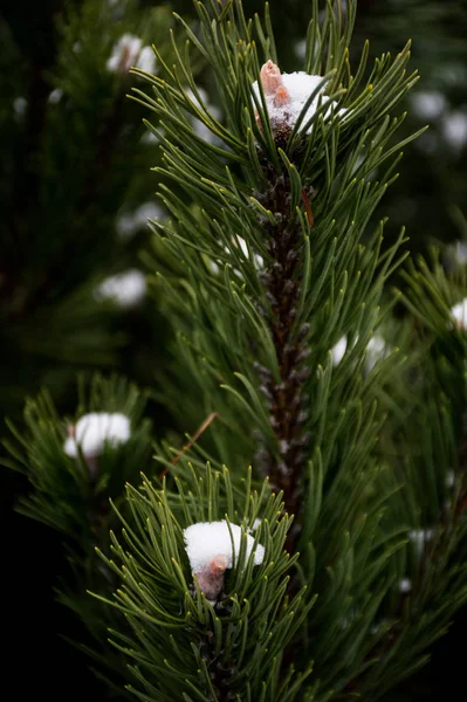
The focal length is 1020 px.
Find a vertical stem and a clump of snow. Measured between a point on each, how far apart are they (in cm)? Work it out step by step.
Vertical stem: at (284, 349), depth ≈ 31.3 cm
Clump of snow: at (292, 95), depth ≈ 28.2 cm
Difference across the image ≈ 7.0 cm
Depth difference = 31.3 − 28.2 = 3.1 cm
Straight-line distance = √(difference across the image² + depth difference²) = √(7.0² + 3.1²) = 7.7 cm
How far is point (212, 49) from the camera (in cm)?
28.7
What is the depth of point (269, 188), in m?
0.292
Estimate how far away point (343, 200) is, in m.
0.289
